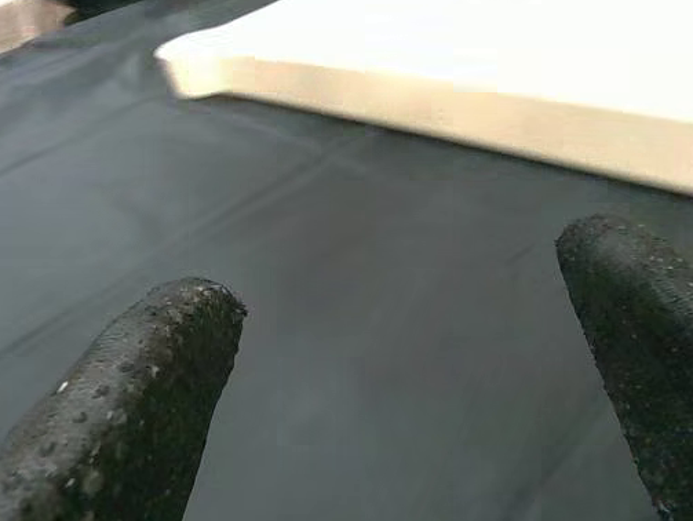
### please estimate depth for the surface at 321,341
8.1 in

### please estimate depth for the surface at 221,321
3.7 in

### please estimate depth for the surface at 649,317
2.9 in

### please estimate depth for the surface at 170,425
3.0 in

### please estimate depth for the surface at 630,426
3.1 in

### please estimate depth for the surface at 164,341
3.0 in

